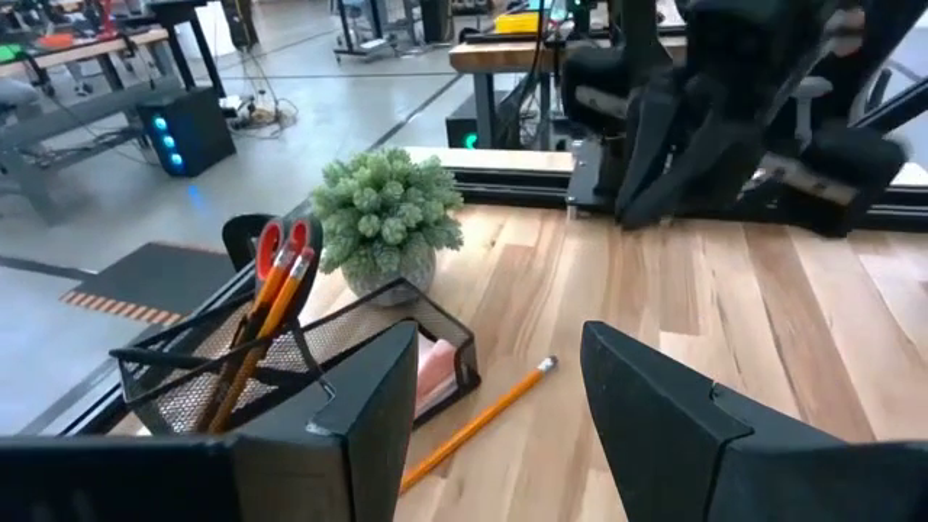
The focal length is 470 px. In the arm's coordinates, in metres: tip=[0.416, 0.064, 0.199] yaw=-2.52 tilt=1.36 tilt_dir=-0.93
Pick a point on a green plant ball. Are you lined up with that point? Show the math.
Green plant ball: at (386, 210)
Spot straight below the gripper: below the picture
Gap right in the picture ≈ -0.091 m
Gap up in the picture ≈ 0.287 m
Picture right, in the arm's axes = (cos(yaw), sin(yaw)) = (cos(-2.52), sin(-2.52)) = (-0.813, -0.582)
Picture up, in the arm's axes = (-sin(yaw), cos(yaw)) = (0.582, -0.813)
Move = gap right × picture right + gap up × picture up = -0.091 × (-0.813, -0.582) + 0.287 × (0.582, -0.813) = (0.241, -0.180) m
Target = tip + move = (0.416, 0.064) + (0.241, -0.180) = (0.657, -0.116) m
Length of the move = √(0.241² + (-0.180)²) = 0.301 m
Lined up (within 0.02 m)? 0.301 ≥ 0.02, so no
